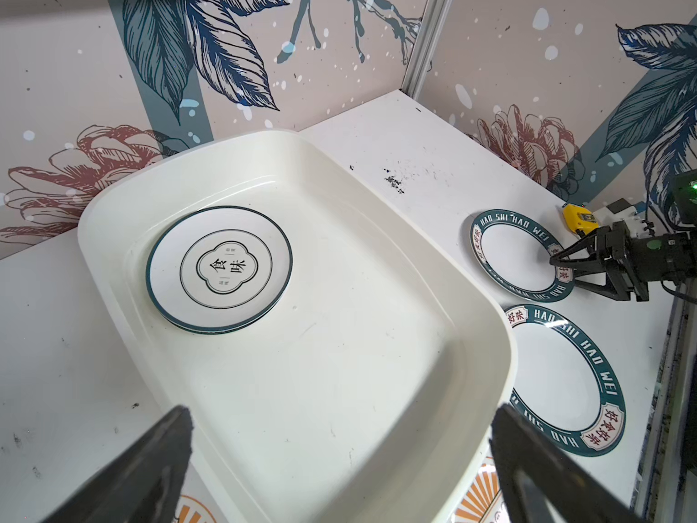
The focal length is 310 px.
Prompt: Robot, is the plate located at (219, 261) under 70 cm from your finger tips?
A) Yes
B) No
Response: A) Yes

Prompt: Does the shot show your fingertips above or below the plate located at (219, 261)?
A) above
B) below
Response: B) below

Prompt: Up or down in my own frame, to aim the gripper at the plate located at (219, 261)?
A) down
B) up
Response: A) down

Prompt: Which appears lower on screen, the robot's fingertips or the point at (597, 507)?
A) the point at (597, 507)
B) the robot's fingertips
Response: A) the point at (597, 507)

